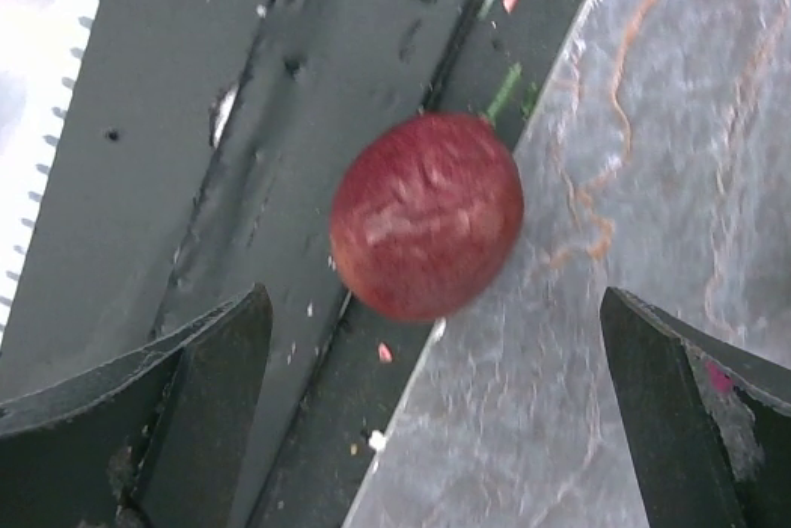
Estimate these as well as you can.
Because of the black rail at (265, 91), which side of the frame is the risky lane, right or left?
Left.
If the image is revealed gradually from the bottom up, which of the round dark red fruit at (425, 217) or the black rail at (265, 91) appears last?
The black rail.
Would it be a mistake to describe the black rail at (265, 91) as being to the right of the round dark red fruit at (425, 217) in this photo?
Yes.
